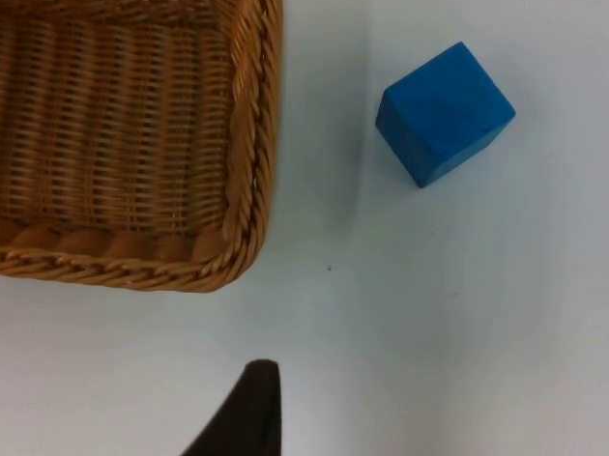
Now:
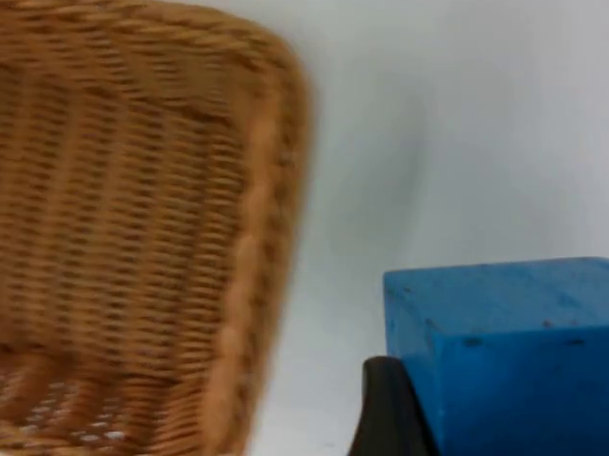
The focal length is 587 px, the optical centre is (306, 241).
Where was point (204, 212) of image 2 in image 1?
[204, 96]
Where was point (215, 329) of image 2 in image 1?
[223, 186]
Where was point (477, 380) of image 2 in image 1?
moved
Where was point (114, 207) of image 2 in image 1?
[130, 103]
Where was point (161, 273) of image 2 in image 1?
[175, 149]
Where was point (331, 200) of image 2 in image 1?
[305, 80]
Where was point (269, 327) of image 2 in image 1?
[267, 138]
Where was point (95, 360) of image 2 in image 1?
[127, 227]
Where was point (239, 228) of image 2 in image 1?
[233, 106]
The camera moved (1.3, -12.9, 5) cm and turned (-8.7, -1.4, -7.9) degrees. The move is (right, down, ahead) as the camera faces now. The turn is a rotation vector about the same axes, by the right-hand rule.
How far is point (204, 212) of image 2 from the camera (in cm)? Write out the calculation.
In image 1: (204, 96)
Lens distortion: small
With the camera's turn undone = (204, 96) rotated by (8.7, 1.4, 7.9) degrees = (242, -15)
Disparity in y = -15 - 212 = -227 px
Pixels from centre = -15 - 241 = -256 px
Depth = (focal length · move down - pixels from centre · move ahead) / disparity = (587 · (-12.9) - (-256) · 5) / (-227) = (-7572.3 - (-1280)) / (-227) = -6292.3 / (-227) = 27.7 cm
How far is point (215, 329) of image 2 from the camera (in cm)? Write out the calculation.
In image 1: (223, 186)
Lens distortion: small
With the camera's turn undone = (223, 186) rotated by (8.7, 1.4, 7.9) degrees = (250, 84)
Disparity in y = 84 - 329 = -245 px
Pixels from centre = 84 - 241 = -157 px
Depth = (focal length · move down - pixels from centre · move ahead) / disparity = (587 · (-12.9) - (-157) · 5) / (-245) = (-7572.3 - (-785)) / (-245) = -6787.3 / (-245) = 27.7 cm
